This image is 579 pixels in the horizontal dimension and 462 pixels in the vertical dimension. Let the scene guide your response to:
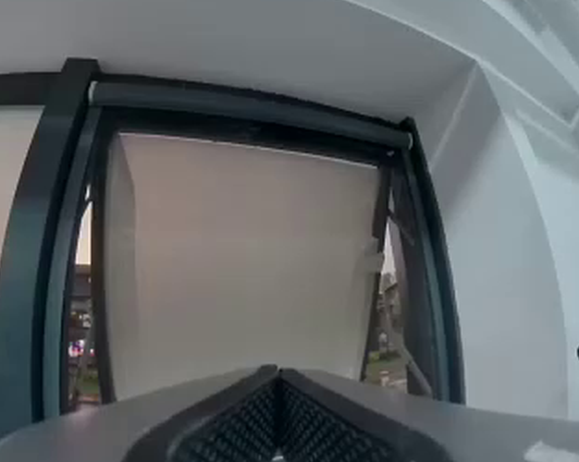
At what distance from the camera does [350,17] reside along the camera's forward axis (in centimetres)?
49.1

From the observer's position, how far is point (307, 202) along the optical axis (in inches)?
31.75

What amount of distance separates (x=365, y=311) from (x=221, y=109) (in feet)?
2.410

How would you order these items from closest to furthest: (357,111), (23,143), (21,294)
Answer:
(21,294) < (23,143) < (357,111)

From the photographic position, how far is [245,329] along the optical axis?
0.764 metres

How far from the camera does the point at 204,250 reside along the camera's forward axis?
711 mm

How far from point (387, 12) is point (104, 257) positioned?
2.778 ft

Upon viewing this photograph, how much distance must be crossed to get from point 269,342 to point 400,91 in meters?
0.815

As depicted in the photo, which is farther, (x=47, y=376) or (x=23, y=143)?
(x=23, y=143)

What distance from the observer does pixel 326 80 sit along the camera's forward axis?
66.7cm

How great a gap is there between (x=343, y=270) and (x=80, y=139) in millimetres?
776

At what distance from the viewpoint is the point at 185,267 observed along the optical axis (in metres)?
0.696

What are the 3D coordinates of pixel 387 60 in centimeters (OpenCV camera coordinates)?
(24.1, -41.5, 60.3)

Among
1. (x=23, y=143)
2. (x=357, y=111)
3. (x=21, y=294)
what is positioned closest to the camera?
(x=21, y=294)

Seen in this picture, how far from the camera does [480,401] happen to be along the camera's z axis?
1.754 feet

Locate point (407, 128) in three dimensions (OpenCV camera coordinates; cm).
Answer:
(37.2, -32.2, 81.6)

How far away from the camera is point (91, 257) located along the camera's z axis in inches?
22.91

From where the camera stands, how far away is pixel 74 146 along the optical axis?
46.0 centimetres

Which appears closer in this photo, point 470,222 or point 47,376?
point 47,376

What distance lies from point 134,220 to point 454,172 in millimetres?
838

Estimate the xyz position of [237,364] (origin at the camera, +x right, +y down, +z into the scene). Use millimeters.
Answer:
(-150, 396, 763)

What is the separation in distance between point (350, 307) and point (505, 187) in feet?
1.854

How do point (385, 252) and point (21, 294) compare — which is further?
point (385, 252)
